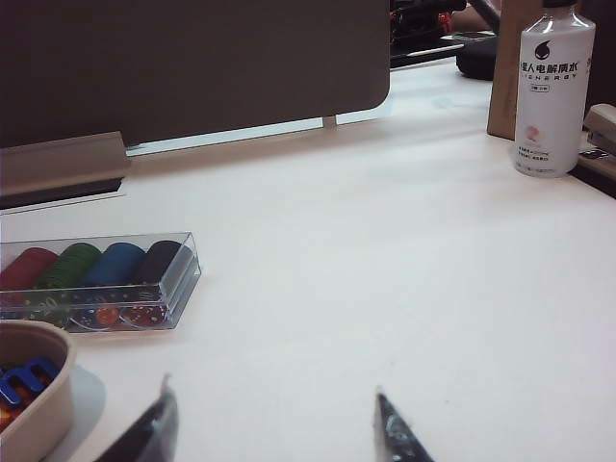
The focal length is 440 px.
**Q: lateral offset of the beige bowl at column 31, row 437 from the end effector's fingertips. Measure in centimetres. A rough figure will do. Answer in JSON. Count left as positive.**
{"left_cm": 14}

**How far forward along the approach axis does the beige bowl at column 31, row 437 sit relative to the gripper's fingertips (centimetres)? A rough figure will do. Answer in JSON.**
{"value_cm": 7}

